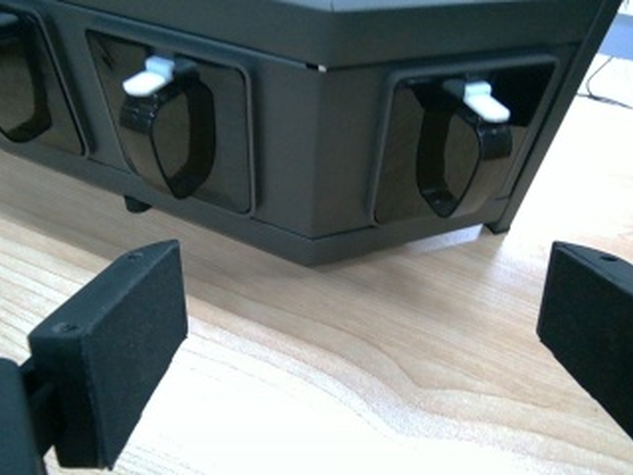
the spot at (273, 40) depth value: 14.9 centimetres.
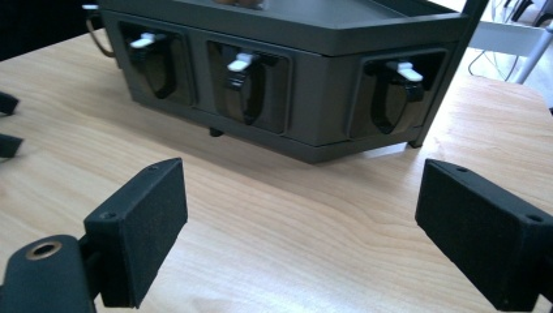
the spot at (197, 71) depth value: 26.8 centimetres.
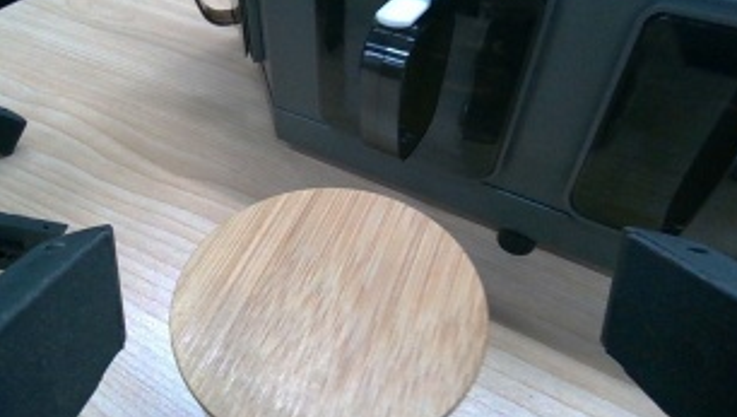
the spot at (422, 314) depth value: 10.3 centimetres.
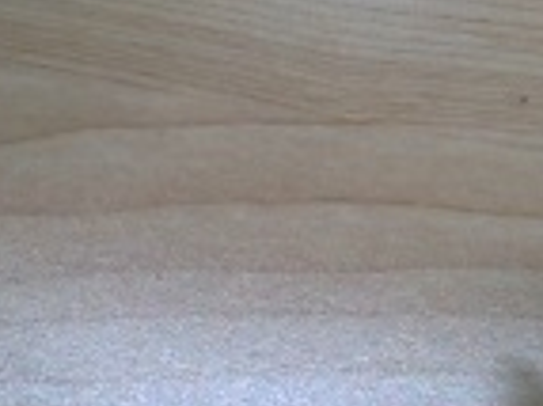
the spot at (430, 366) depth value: 12.1 centimetres.
